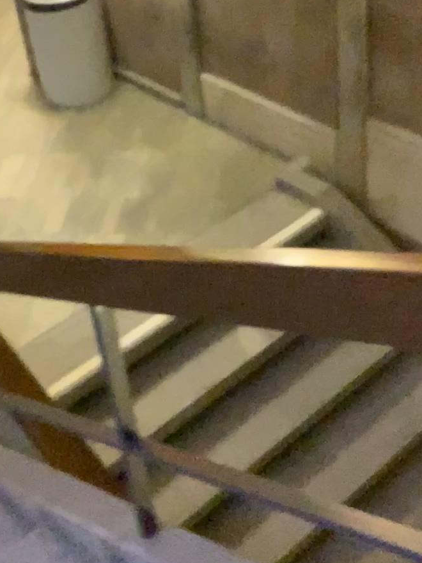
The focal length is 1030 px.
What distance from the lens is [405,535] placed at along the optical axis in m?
1.67

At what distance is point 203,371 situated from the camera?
4526mm

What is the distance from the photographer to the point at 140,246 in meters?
1.86

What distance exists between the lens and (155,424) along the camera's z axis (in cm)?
425

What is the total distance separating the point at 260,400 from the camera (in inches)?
180

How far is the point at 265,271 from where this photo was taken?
4.94 feet

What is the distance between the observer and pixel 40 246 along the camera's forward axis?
84.1 inches

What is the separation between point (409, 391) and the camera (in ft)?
15.4

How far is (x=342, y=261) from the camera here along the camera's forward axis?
4.33 ft
